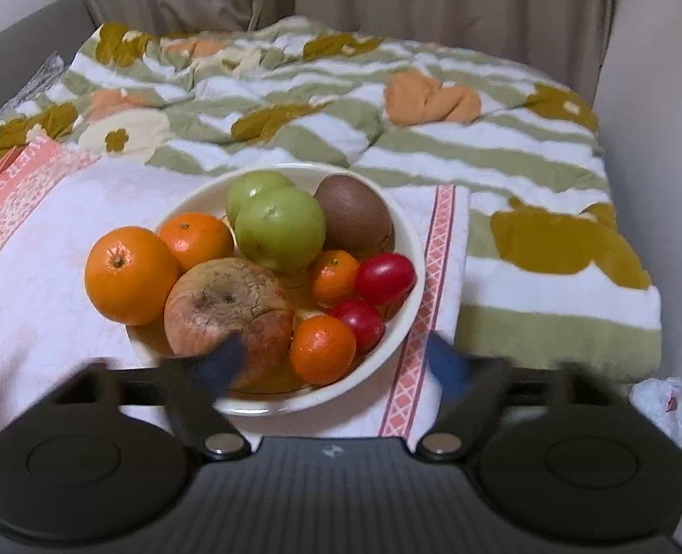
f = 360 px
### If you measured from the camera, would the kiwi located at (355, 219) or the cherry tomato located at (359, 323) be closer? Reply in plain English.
The cherry tomato is closest.

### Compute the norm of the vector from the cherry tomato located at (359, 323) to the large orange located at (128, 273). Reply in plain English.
Approximately 13.1 cm.

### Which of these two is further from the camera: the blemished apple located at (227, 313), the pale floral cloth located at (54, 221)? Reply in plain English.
The pale floral cloth is deeper.

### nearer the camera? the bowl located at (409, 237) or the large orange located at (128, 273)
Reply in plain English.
That's the large orange.

